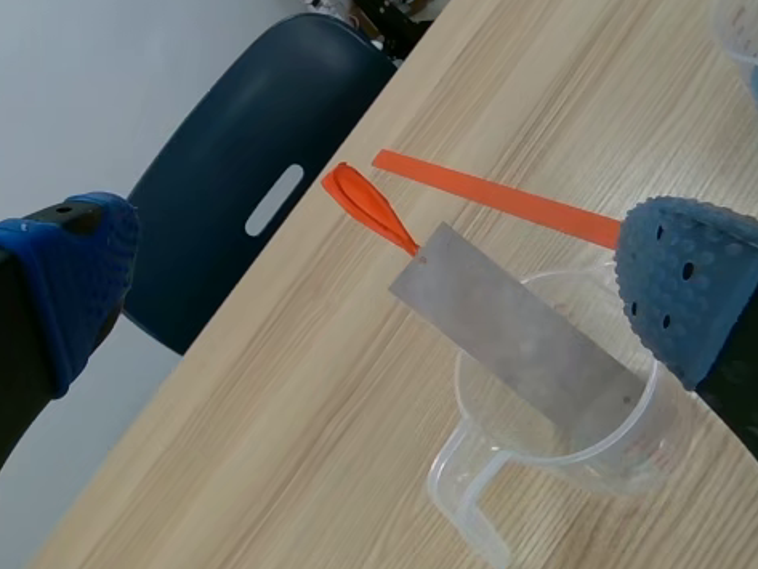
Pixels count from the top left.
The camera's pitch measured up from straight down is 48 deg.
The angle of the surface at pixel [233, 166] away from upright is 22 deg.
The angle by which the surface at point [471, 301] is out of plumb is 34 deg.
